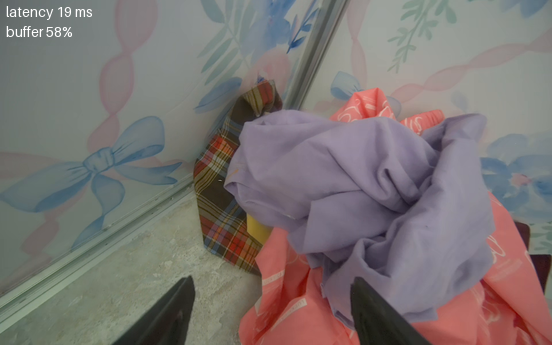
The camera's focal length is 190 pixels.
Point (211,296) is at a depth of 22.9 cm.
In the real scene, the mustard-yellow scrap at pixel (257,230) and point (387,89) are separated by 33.3 cm, point to point.
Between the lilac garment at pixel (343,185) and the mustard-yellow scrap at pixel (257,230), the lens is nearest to the lilac garment.
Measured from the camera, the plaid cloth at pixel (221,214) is 27.4 cm away.
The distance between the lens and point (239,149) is 28.7 cm.
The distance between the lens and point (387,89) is 35.5 cm.
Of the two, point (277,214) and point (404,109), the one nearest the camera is point (277,214).
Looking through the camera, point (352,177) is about 20.3 cm away.
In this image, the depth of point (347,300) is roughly 15.3 cm.
